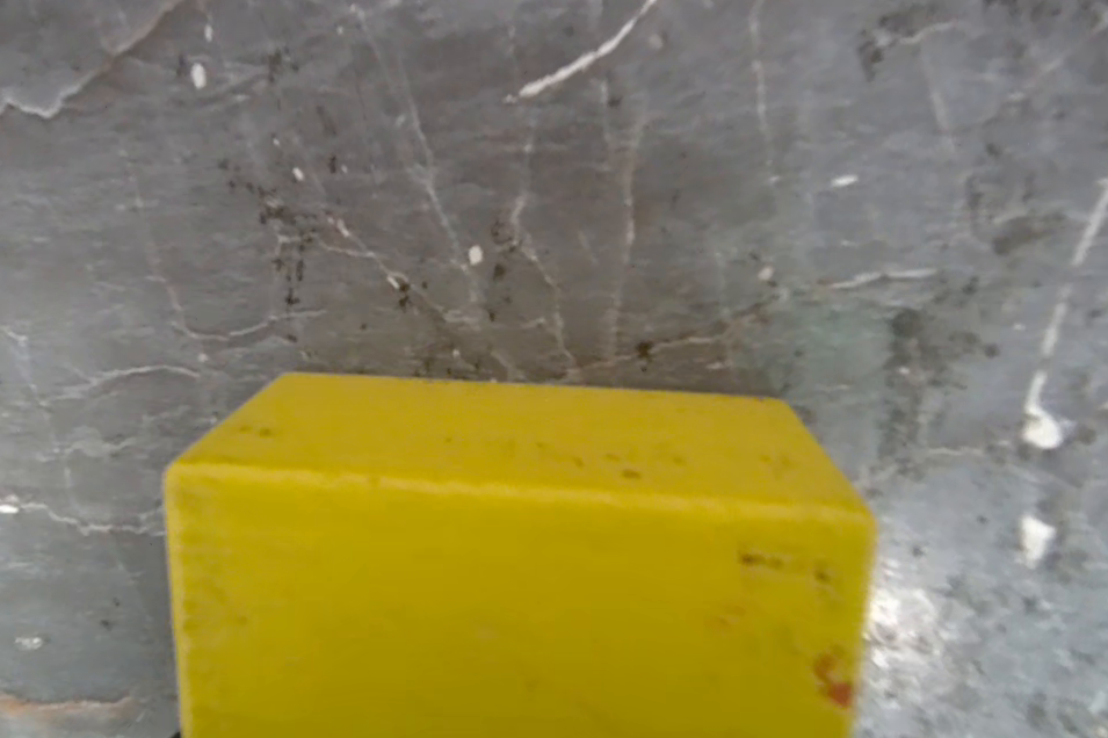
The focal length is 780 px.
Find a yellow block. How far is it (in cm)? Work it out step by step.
Location: (515, 593)
Edge pixels: (170, 549), (861, 631)
Span in the image = √((861 − 170)² + (631 − 549)²) = 696 px
Actual span ≈ 5.8 cm
Depth = focal length × actual span / span in the image = 780 × 5.8 / 696 = 6.5 cm
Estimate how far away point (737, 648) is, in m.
0.063
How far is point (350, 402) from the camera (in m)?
0.081
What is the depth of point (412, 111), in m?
0.086
